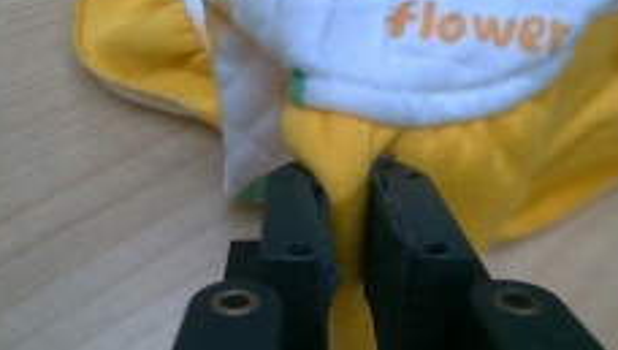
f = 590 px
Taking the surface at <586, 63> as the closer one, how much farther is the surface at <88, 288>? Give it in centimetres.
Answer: 2.1 cm
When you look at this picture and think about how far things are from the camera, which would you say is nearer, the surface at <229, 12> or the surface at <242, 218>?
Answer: The surface at <229, 12>
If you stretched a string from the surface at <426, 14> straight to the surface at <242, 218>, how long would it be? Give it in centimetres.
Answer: 7.8 cm
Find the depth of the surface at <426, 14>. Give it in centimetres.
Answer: 10.0 cm
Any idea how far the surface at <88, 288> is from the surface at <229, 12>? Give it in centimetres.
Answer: 7.5 cm
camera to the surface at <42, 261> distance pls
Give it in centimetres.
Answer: 14.2 cm
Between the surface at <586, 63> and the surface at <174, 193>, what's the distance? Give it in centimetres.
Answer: 10.2 cm
